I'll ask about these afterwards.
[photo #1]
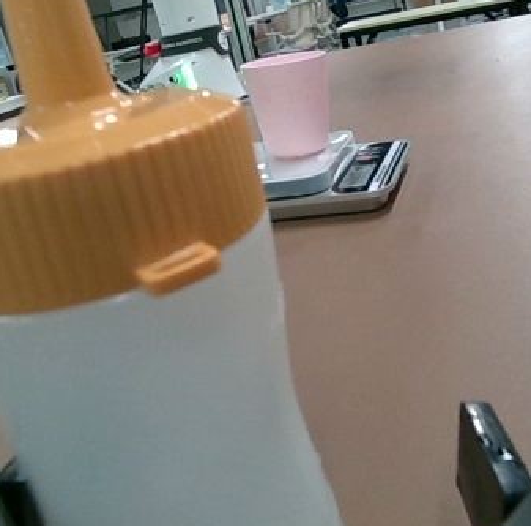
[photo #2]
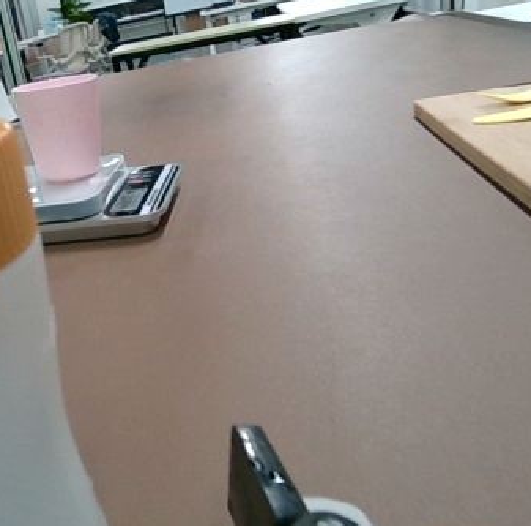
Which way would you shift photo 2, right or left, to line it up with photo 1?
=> right
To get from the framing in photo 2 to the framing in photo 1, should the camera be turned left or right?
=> left
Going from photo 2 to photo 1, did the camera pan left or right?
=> left
